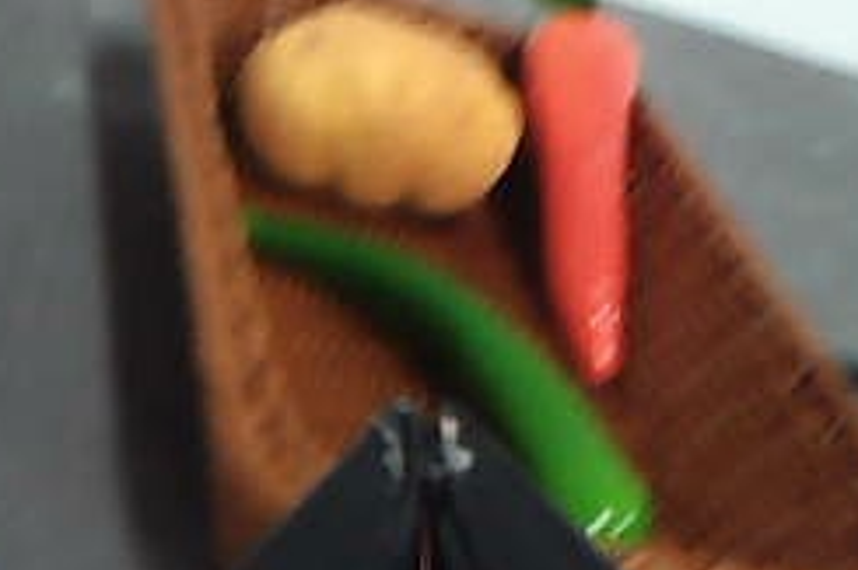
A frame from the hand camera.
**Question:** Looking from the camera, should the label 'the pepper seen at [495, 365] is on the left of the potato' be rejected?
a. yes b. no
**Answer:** a

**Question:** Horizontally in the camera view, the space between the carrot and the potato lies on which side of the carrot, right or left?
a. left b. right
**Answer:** a

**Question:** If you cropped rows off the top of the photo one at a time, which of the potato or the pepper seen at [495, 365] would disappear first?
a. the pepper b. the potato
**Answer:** b

